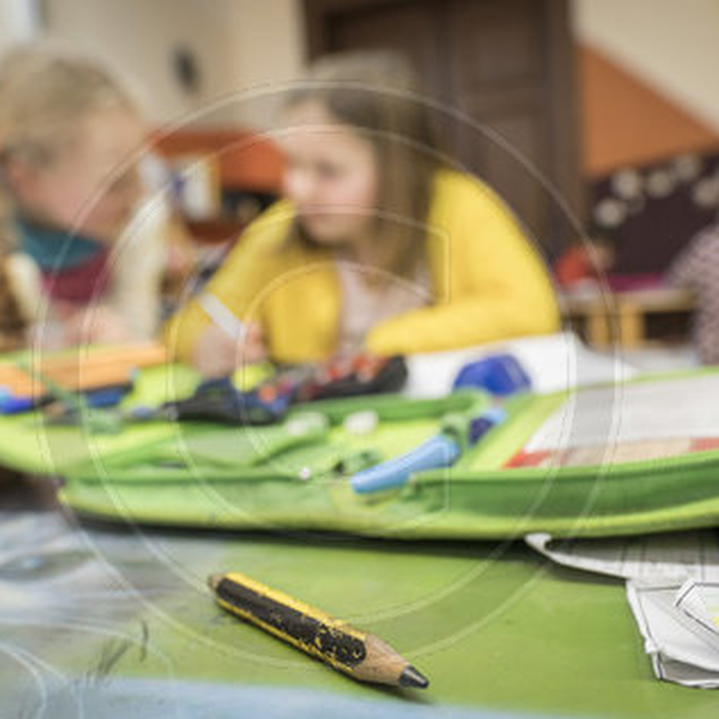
1. I'd like the distance from the camera to the spot at pixel x=255, y=275.
Approximately 36.3 centimetres.
2. 44 centimetres — is the pencil seen at x=316, y=631 closer than that to the camera? True or false?
true
3. depth from camera for the white paper seen at x=679, y=604
Estimated at 21.8 centimetres.
4. please estimate depth for the spot at pixel x=513, y=484
The depth is 25.9 centimetres.
5. Range to the blue pen seen at x=425, y=457?
28.7 centimetres from the camera.
